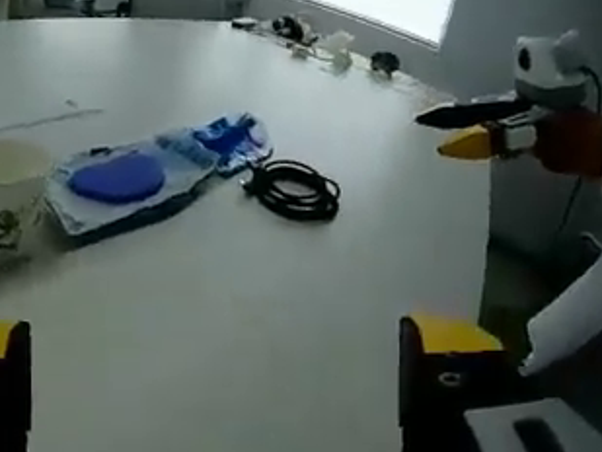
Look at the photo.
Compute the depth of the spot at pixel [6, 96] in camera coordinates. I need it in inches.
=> It's 18 in away.
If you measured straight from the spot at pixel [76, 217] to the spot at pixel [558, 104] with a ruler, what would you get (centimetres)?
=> Close to 47 cm.
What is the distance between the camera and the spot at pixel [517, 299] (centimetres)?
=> I'd estimate 199 cm.
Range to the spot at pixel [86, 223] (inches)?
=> I'd say 13 in.
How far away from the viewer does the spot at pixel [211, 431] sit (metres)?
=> It's about 0.23 m away.
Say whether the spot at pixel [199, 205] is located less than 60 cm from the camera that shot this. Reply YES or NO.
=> YES.
